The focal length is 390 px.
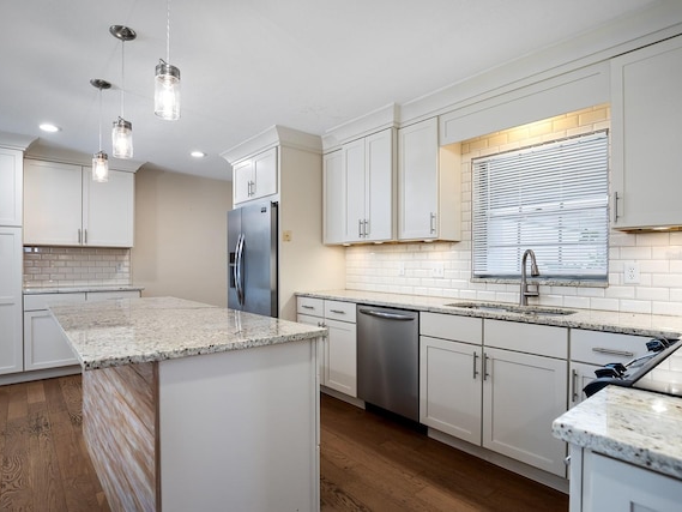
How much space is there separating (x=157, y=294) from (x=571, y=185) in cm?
477

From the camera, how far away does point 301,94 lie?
281 cm

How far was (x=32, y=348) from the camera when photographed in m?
3.78

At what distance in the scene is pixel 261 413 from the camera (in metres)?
1.44

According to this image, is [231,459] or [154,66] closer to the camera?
[231,459]

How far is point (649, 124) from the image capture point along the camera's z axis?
76.7 inches

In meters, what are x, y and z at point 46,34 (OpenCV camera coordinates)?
(-1.57, -1.18, 2.00)

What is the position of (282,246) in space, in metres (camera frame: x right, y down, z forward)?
(-0.55, -0.09, 3.56)

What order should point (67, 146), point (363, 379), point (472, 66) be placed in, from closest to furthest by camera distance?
point (472, 66) → point (363, 379) → point (67, 146)

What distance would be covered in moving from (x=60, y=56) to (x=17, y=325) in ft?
9.29

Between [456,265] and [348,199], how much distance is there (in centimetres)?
114

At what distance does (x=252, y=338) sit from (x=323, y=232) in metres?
2.54

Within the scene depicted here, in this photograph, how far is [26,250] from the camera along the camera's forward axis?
4084mm

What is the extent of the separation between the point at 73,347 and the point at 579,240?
270 centimetres

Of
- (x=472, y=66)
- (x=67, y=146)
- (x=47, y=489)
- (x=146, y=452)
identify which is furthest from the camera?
(x=67, y=146)

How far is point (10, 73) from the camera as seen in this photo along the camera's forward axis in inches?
94.7

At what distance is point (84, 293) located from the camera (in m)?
4.01

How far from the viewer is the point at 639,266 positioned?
2.19 metres

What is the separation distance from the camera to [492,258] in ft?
9.54

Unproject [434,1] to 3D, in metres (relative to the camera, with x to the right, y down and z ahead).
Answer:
(0.44, -1.20, 1.84)

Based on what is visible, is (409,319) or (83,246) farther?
(83,246)

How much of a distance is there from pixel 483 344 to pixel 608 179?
48.2 inches

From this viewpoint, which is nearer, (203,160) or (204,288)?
(203,160)
